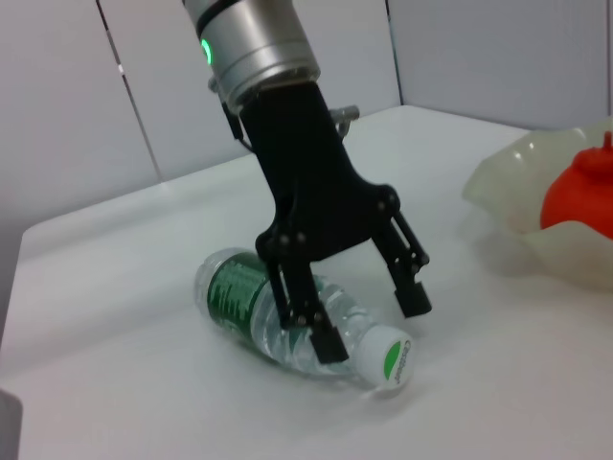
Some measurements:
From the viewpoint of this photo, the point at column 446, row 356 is 14.0 in away.
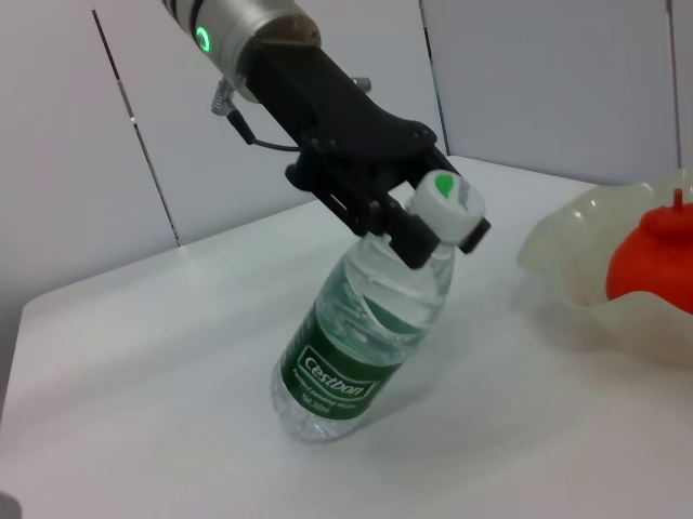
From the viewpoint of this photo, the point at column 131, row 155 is 31.9 in away.
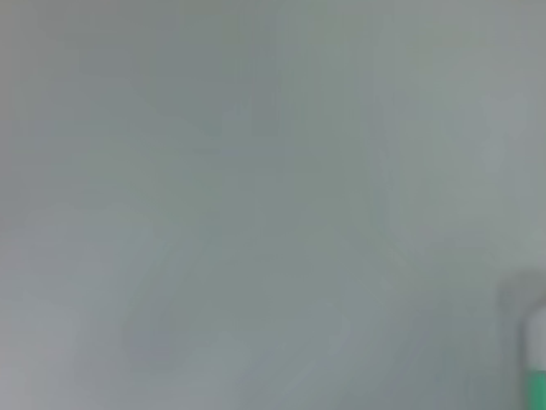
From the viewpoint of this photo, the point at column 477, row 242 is 7.7 in away.
